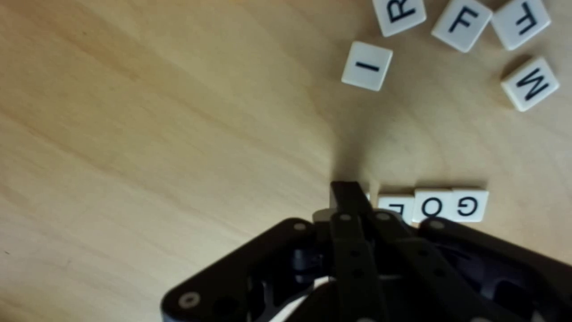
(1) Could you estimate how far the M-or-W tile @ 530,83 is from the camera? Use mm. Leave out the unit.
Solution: 149
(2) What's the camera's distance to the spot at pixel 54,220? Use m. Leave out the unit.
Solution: 0.186
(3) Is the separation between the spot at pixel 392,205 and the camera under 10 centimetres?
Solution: nope
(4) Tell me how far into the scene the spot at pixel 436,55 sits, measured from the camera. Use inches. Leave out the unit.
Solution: 5.9
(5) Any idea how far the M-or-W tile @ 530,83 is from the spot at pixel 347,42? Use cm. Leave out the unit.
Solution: 8.5
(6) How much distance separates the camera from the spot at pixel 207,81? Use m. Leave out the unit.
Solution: 0.157
